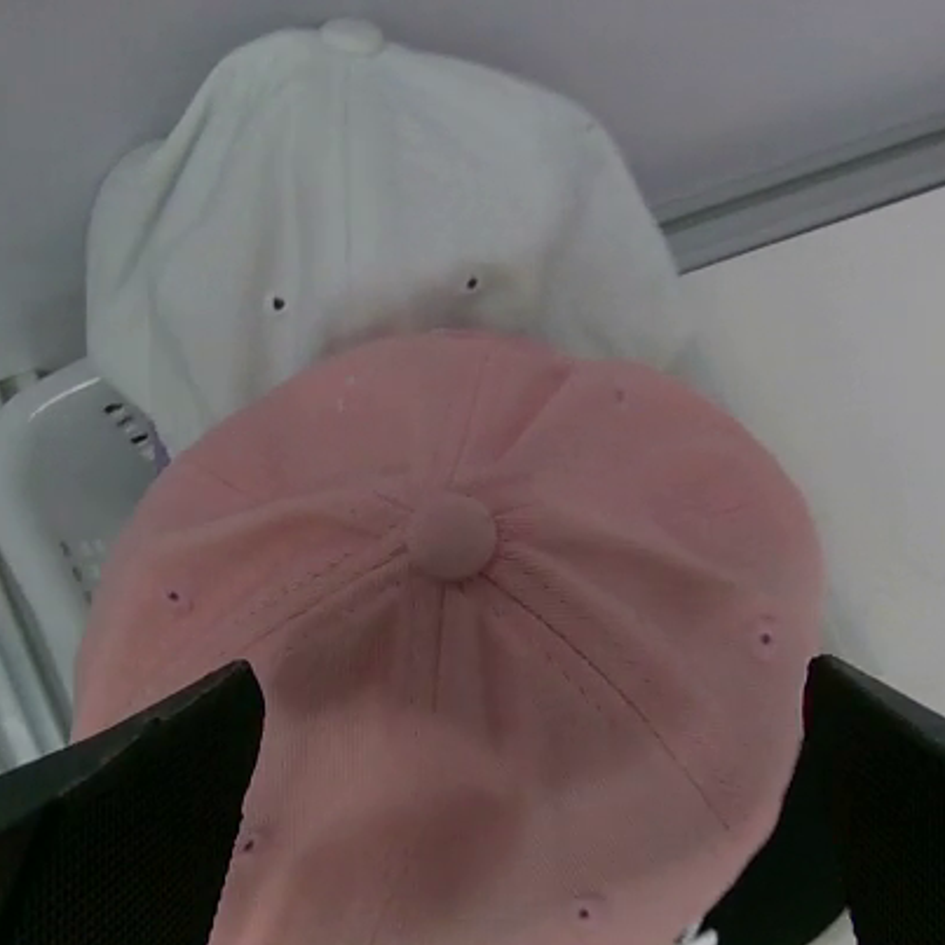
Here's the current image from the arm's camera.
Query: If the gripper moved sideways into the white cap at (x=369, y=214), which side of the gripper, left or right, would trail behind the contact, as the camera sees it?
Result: Right
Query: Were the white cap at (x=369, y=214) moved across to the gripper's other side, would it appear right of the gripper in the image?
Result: Yes
